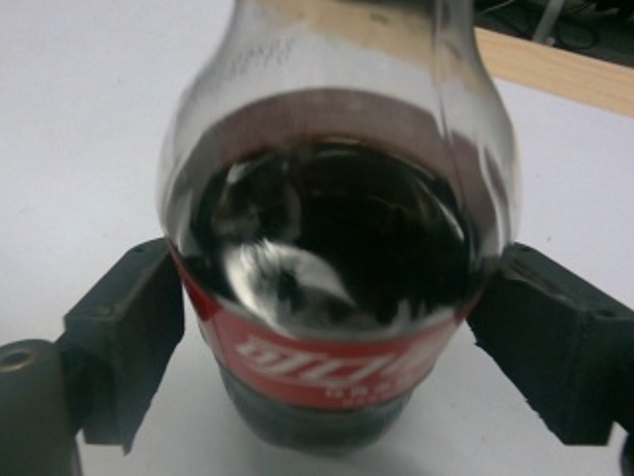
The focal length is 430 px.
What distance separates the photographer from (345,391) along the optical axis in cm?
7.8

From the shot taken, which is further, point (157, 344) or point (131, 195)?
point (131, 195)

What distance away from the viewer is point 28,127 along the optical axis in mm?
225

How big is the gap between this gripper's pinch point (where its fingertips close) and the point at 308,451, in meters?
0.055

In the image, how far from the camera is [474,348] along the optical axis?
155 millimetres

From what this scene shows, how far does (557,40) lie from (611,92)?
141.5 cm

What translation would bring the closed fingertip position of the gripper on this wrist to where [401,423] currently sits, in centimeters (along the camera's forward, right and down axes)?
(2.6, 2.6, 5.0)

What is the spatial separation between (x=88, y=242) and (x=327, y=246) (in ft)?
0.491

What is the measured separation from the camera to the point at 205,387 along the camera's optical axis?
142 mm

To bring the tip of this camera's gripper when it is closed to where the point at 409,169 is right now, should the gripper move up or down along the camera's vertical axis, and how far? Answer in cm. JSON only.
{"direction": "up", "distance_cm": 1.9}

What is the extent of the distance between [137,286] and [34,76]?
256 millimetres

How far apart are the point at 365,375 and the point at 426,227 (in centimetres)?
2.8

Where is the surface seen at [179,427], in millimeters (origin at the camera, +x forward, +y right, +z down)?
(134, -44, 61)

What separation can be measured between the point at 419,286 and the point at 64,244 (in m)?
0.164

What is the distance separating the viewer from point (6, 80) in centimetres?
25.1

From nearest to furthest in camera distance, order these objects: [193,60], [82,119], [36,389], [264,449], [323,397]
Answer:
1. [36,389]
2. [323,397]
3. [264,449]
4. [82,119]
5. [193,60]

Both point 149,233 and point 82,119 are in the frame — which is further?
point 82,119

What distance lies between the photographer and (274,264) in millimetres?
67

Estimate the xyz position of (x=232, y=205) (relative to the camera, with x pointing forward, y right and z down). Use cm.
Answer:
(6.9, -1.4, -0.5)

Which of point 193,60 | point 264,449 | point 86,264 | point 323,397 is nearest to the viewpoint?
point 323,397

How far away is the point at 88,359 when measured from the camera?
6.6 centimetres

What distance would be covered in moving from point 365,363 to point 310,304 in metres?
0.015

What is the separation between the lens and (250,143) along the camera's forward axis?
71 mm

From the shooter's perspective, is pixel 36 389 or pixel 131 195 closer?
pixel 36 389

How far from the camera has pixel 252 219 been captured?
0.224ft

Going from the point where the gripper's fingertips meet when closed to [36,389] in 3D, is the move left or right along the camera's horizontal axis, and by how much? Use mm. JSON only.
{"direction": "left", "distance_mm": 39}

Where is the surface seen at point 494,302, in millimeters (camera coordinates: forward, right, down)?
(92, 37, 13)
